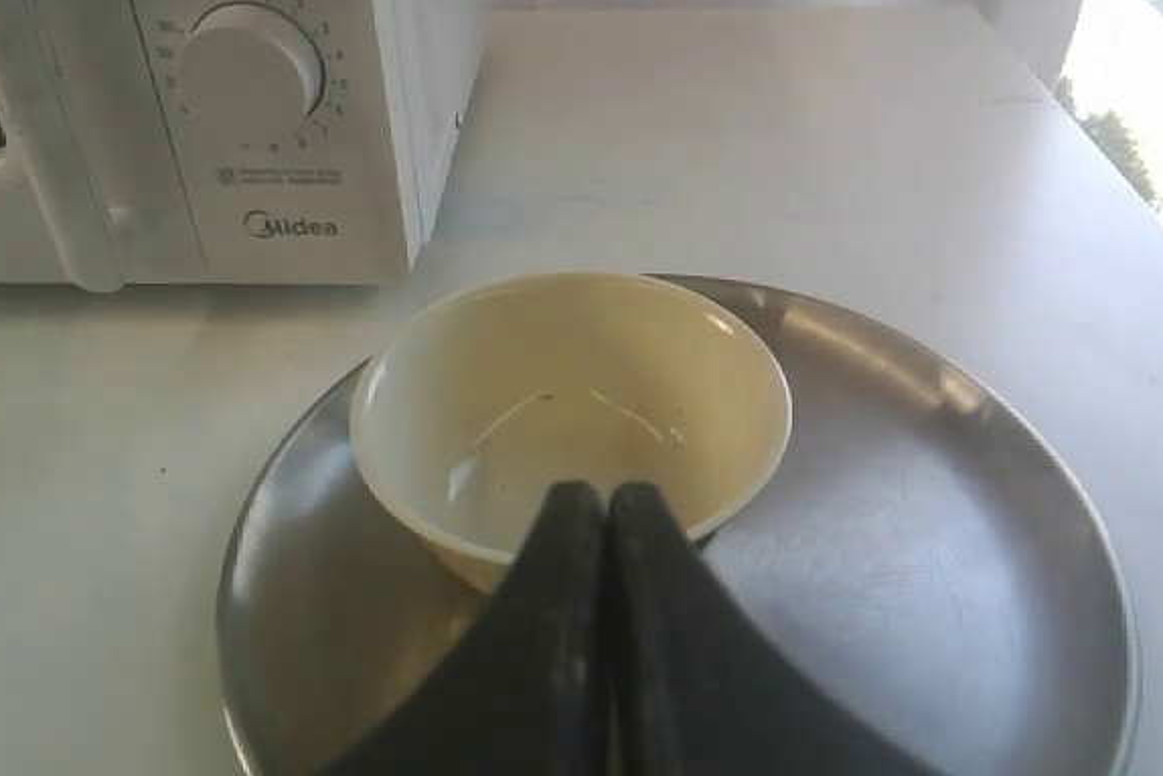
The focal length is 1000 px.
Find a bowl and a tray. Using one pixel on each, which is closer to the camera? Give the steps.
Bowl: at (568, 410), depth ≈ 34.7 cm
Tray: at (914, 580), depth ≈ 29.8 cm
Compare the depths: 29.8 < 34.7
Closer to the camera: tray
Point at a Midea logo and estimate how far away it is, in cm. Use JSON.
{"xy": [288, 225], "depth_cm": 39.4}
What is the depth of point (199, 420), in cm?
36.2
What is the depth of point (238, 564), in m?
0.295
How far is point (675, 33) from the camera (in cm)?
69.7
